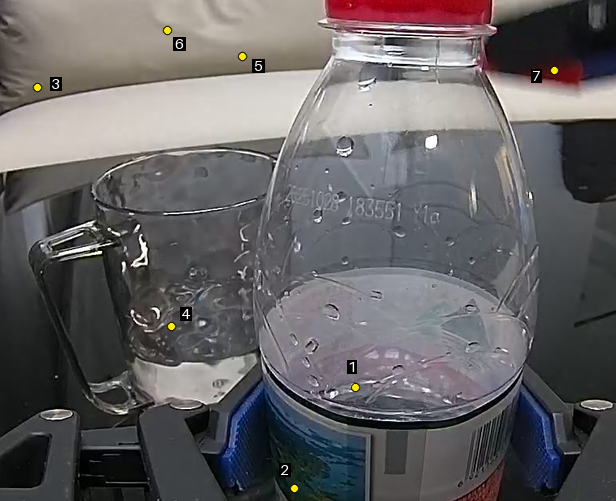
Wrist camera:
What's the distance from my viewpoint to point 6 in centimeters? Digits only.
135.3
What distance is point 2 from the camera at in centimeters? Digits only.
12.5
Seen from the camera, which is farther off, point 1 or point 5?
point 5
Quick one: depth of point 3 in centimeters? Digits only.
131.5
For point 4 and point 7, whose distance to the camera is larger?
point 4
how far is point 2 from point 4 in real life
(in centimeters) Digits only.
11.4
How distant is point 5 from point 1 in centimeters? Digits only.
143.6
